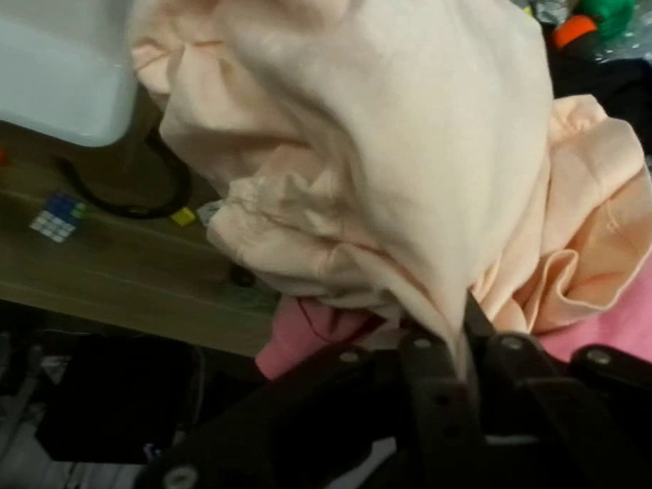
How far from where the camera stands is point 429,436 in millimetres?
86

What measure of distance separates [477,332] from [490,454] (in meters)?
0.056

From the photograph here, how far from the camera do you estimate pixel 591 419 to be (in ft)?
0.297

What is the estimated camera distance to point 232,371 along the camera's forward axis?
2693 millimetres

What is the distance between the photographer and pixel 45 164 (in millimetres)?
873

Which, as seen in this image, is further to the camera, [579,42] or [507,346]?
[579,42]

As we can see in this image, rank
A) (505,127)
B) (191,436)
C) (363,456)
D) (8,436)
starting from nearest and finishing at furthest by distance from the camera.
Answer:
(191,436), (363,456), (505,127), (8,436)

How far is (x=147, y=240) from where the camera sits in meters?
0.981

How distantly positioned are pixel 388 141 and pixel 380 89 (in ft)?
0.045

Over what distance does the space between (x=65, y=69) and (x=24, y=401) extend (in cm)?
231.0

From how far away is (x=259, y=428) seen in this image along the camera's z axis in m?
0.096

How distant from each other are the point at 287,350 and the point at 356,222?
0.054 metres

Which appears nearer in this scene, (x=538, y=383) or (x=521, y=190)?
(x=538, y=383)

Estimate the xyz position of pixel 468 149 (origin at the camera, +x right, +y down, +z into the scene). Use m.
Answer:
(0.040, -0.027, 0.146)

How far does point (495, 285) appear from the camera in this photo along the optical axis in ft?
0.550

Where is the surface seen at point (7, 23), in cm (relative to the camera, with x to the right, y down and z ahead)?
(-24.8, -17.2, 41.7)

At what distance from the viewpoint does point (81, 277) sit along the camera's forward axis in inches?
41.17

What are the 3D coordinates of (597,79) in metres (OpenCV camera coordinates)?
(0.320, -0.195, 0.605)

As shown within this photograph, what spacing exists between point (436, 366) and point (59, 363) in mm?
2582

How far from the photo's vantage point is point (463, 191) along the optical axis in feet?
0.476

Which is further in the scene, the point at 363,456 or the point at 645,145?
the point at 645,145

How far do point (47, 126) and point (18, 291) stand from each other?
0.803 m

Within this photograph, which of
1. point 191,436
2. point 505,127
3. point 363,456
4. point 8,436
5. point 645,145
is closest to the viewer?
point 191,436
